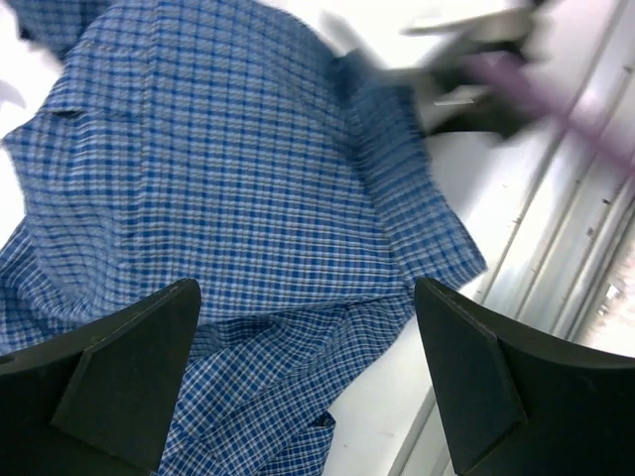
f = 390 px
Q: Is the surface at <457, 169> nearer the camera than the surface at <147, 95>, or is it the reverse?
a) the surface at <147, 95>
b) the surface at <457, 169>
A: a)
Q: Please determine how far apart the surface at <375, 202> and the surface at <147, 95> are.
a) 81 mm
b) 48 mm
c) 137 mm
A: c)
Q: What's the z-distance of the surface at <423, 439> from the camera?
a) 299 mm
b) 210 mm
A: a)
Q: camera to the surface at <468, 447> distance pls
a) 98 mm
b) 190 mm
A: a)
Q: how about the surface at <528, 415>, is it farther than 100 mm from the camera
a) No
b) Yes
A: a)
